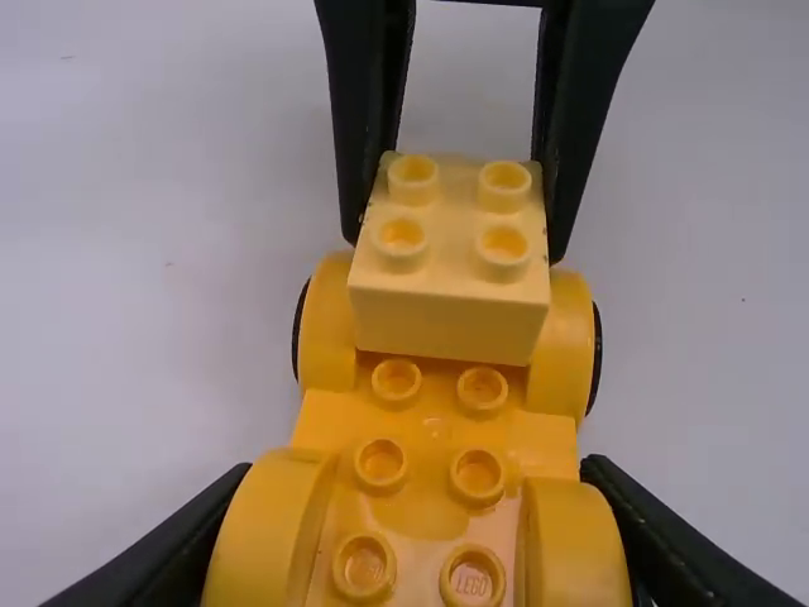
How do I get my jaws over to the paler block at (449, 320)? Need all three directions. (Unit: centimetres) right 0.5, up 3.4 and forward 0.4
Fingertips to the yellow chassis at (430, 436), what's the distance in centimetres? 1.2
